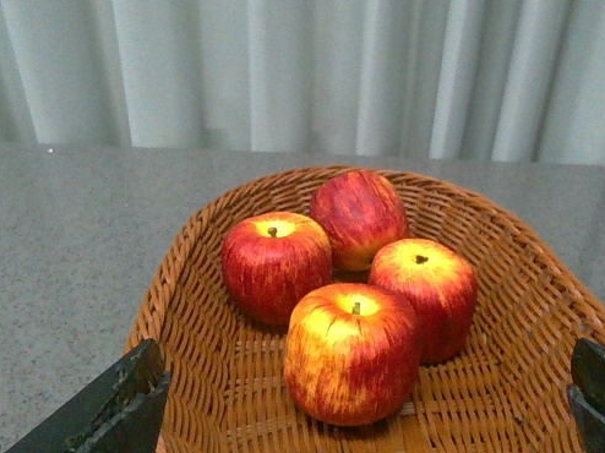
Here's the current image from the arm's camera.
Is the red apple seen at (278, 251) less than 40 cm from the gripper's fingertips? Yes.
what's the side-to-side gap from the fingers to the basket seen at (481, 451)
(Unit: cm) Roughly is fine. 8 to the right
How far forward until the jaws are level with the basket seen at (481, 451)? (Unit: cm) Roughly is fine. 8
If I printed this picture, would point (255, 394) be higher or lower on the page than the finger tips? Lower.
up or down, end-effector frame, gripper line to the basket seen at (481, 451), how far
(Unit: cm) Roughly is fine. 14 down
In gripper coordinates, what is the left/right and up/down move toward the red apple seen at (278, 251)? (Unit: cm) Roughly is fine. 3 to the left, 8 down
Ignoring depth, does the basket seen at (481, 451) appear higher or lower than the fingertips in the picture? Lower.
